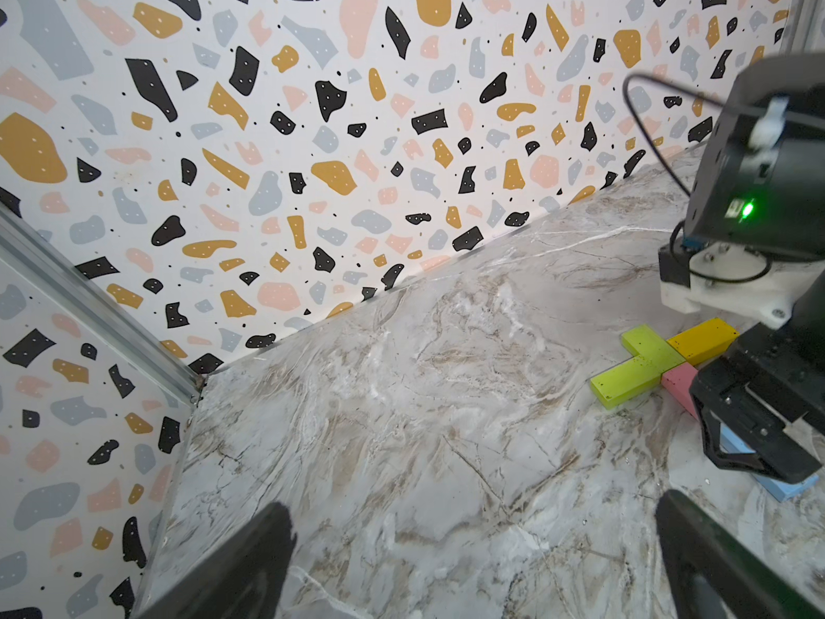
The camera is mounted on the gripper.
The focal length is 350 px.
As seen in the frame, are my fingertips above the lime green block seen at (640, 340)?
No.
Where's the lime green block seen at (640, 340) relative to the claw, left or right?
right
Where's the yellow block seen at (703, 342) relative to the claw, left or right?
right
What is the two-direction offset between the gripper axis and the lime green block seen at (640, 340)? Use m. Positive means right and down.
(0.189, 0.100)
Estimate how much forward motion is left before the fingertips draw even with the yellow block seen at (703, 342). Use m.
0.240
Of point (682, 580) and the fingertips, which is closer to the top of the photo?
The fingertips.
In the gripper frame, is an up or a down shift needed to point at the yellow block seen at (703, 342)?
down
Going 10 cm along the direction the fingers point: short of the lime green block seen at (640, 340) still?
Yes.
